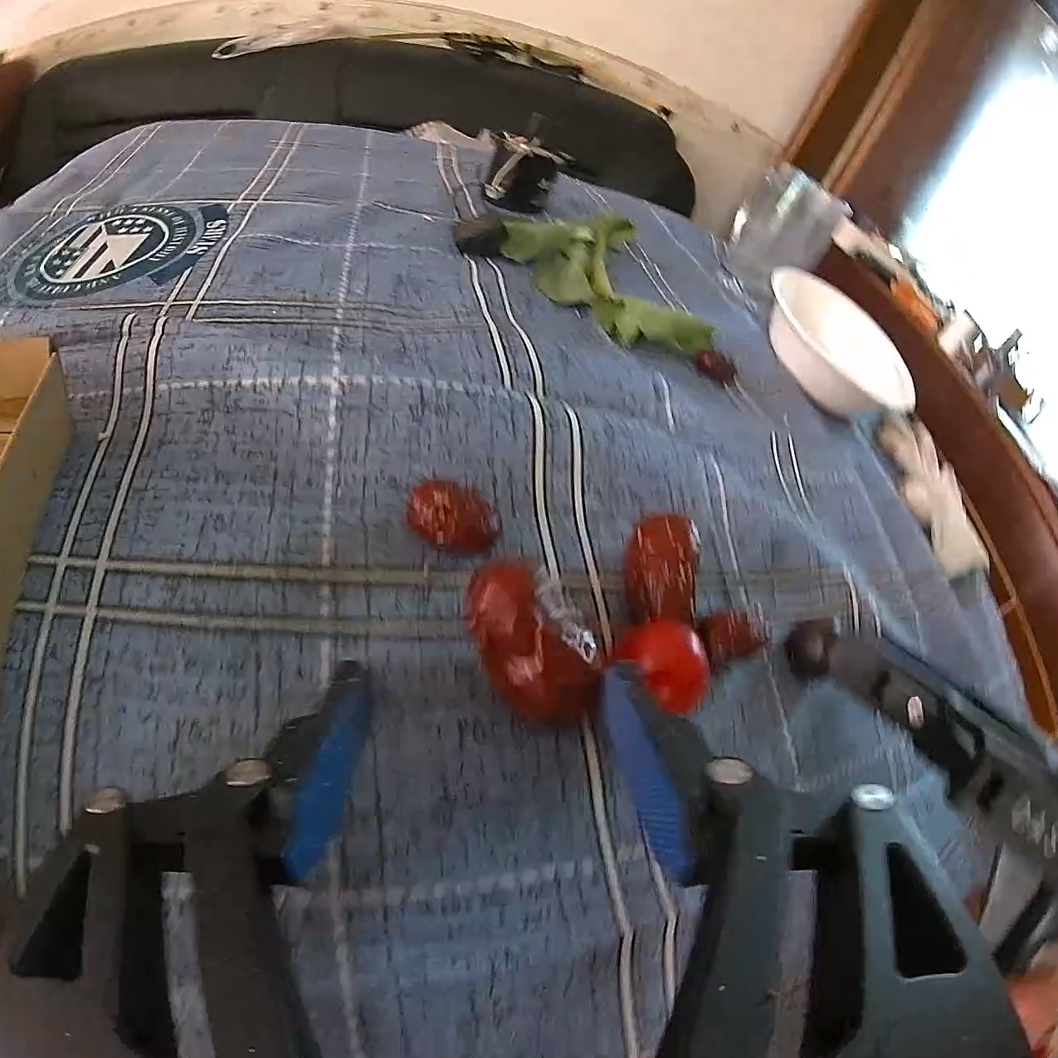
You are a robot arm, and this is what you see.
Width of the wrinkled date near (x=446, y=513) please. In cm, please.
1.9 centimeters
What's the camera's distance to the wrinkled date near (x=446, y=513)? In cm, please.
14.6 centimeters
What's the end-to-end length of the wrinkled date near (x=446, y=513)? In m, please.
0.029 meters
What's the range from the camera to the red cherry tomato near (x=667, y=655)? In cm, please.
12.6 centimeters
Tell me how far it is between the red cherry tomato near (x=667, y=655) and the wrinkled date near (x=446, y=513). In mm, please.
73 millimeters
